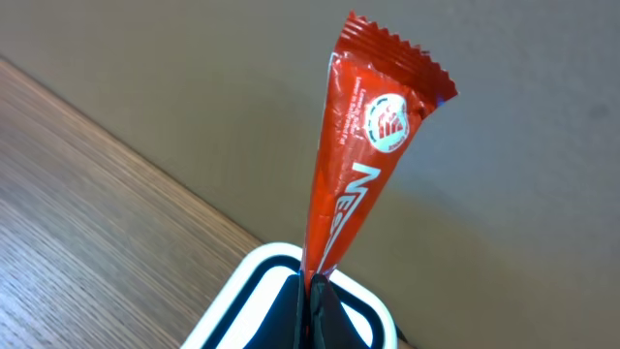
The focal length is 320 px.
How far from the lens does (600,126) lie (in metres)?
0.121

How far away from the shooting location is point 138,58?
23.3cm

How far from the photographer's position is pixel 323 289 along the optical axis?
0.261ft

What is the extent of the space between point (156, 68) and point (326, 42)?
14.0 centimetres

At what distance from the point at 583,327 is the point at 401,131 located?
17.2 cm

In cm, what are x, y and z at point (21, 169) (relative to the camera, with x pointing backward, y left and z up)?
(-25.3, 23.2, 0.3)

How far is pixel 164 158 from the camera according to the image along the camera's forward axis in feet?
0.924

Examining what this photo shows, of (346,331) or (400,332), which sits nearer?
(346,331)

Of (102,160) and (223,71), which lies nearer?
(223,71)

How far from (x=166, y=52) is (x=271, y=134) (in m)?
0.094

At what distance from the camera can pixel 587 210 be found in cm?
13.9

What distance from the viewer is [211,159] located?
250mm

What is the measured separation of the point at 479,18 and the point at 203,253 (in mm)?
234

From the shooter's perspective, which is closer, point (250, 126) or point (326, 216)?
point (326, 216)

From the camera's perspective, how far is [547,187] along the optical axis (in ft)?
0.466

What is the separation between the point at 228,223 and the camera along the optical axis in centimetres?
27.7

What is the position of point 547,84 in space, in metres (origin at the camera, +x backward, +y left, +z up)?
(-0.123, -0.095, 0.035)
